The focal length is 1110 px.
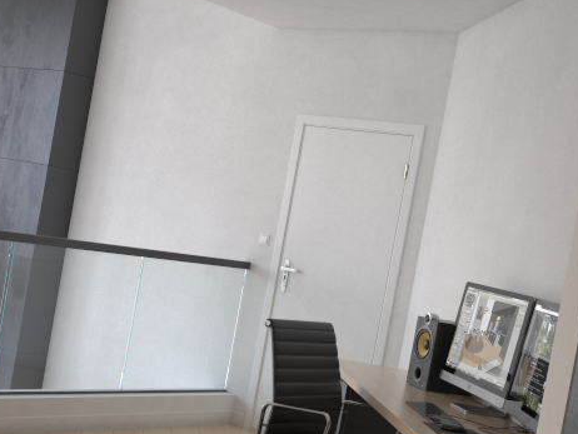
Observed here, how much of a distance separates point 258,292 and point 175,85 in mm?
1735

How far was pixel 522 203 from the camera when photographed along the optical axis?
511 cm

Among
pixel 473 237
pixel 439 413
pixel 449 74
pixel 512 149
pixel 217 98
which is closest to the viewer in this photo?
pixel 439 413

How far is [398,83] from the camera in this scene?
6.98 metres

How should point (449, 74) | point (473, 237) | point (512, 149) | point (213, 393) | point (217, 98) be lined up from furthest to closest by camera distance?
point (217, 98) → point (213, 393) → point (449, 74) → point (473, 237) → point (512, 149)

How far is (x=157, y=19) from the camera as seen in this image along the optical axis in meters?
8.33

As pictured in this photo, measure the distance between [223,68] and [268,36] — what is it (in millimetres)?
428

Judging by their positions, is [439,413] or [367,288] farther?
[367,288]

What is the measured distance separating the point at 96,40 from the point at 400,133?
2.92 meters

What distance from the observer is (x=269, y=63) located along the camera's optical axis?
7.62m

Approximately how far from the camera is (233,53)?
7828mm

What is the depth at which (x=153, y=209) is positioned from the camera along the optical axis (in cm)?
813

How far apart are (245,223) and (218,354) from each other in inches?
36.0

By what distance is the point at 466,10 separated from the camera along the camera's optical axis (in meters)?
6.10

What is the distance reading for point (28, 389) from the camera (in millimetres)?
6150

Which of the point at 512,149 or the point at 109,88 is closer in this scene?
the point at 512,149

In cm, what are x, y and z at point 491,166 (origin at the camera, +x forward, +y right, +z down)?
(566, 101, -25)

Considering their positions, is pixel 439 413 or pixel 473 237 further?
pixel 473 237

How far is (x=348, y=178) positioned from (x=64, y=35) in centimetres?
274

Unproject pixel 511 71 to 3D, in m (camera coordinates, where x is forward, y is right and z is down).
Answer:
(5.63, 1.10, -0.72)

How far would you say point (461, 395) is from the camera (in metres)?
5.24

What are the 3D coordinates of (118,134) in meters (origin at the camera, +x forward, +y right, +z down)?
(8.45, -1.31, -0.63)

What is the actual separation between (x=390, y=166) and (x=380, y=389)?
228cm
